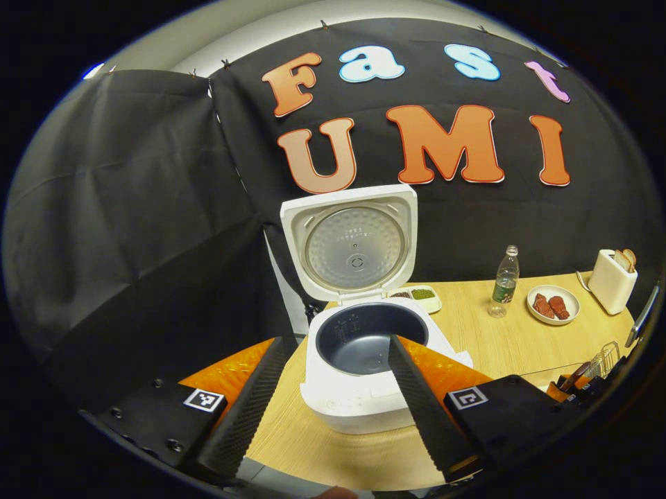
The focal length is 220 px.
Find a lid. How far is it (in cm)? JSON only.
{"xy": [350, 227], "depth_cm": 38.0}
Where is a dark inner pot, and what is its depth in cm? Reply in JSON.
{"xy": [354, 333], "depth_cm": 48.4}
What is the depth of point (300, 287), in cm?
116.0
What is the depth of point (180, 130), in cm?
59.4
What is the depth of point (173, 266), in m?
0.547
